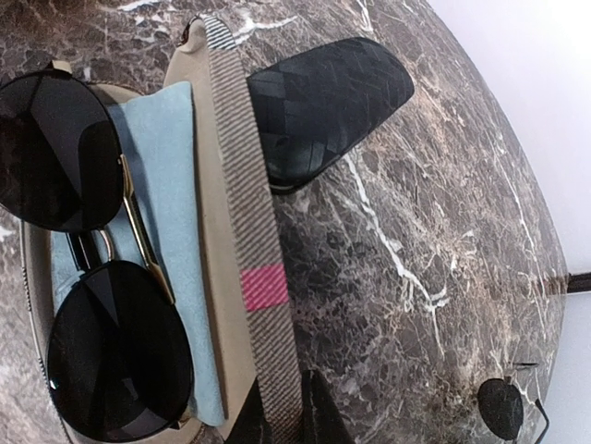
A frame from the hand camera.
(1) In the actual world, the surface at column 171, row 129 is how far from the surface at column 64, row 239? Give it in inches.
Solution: Around 2.4 inches.
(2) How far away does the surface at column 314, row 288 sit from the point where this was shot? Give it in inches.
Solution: About 6.6 inches from the camera.
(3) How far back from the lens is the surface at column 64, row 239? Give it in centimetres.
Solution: 10.1 centimetres from the camera.
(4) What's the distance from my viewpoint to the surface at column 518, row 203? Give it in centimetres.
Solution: Estimated at 34.6 centimetres.
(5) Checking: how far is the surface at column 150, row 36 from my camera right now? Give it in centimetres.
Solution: That's 14.7 centimetres.
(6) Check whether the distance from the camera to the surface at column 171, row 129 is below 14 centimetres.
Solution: Yes.
